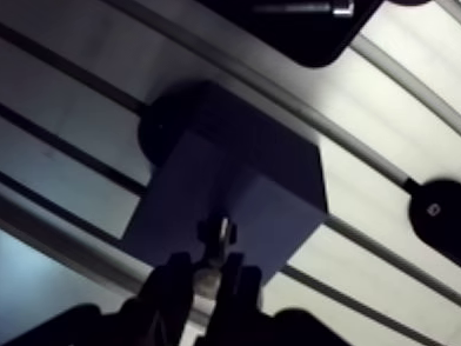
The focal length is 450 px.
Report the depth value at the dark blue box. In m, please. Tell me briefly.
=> Its depth is about 0.186 metres.
